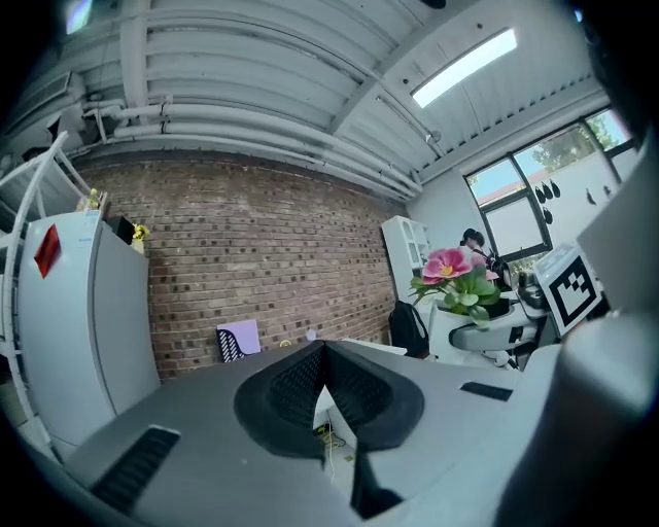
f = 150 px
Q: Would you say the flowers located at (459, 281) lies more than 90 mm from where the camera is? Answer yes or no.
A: yes
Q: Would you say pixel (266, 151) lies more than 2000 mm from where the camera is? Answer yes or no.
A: no
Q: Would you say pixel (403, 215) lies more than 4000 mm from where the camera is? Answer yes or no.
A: no
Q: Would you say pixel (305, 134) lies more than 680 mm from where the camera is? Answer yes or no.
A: yes
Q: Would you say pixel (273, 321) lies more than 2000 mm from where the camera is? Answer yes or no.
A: no
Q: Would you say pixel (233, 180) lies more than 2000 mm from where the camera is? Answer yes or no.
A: no
